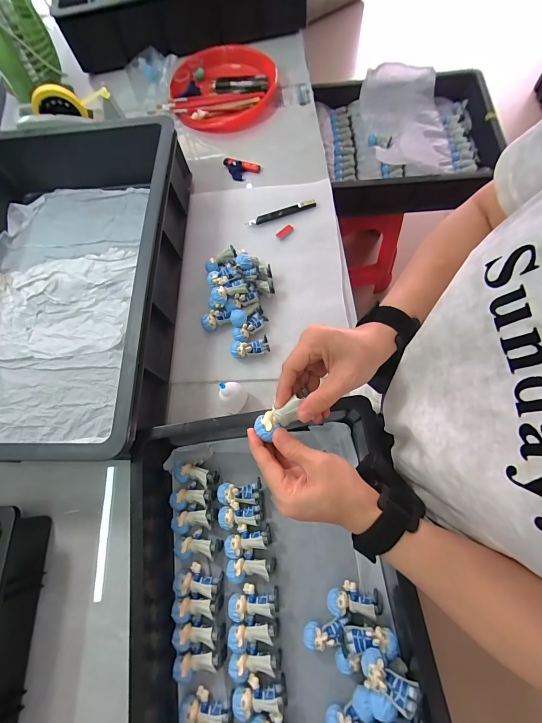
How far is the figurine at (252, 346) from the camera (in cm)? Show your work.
Opposite edges: (230, 351), (268, 343)
Physical span ~ 6.4 cm
Apparent span = sqrt((268 - 230)**2 + (351 - 343)**2) = 39 px
Focal length ~ 320 px
Distance = focal length * physical span / apparent span = 320 * 6.4 / 39 = 52.5 cm
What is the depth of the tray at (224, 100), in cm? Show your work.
Opposite edges: (169, 88), (277, 88)
Physical span ~ 25.0 cm
Apparent span = 277 - 169 = 108 px
Distance = focal length * physical span / apparent span = 320 * 25.0 / 108 = 74.1 cm
